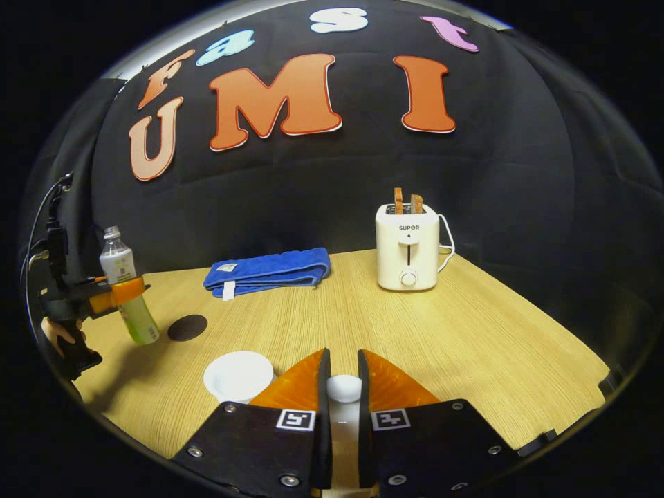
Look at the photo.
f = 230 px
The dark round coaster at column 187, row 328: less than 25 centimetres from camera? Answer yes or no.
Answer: no
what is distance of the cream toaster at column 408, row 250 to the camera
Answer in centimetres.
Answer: 41 centimetres
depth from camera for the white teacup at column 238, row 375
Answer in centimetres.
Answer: 18 centimetres
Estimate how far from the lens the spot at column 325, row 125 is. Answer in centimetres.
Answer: 53 centimetres
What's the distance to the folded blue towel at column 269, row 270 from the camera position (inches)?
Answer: 22 inches
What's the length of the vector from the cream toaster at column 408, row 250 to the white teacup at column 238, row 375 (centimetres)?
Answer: 37 centimetres
